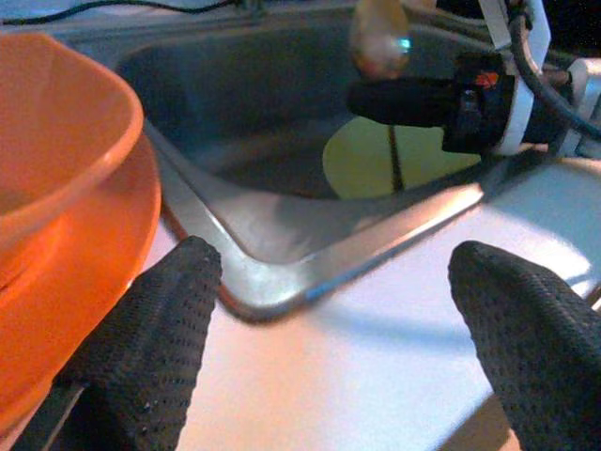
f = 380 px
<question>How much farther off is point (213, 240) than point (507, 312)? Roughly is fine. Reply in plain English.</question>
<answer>Point (213, 240) is 4 inches farther back.</answer>
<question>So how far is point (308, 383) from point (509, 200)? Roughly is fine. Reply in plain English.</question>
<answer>roughly 7 inches</answer>
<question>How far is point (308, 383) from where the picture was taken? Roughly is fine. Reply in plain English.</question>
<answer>Close to 5 inches.</answer>
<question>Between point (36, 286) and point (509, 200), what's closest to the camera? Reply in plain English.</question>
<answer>point (36, 286)</answer>
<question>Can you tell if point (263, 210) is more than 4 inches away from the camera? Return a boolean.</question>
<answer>true</answer>
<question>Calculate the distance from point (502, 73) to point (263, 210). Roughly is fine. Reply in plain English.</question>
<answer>Roughly 6 inches in a straight line.</answer>
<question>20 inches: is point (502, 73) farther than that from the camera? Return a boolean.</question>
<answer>false</answer>
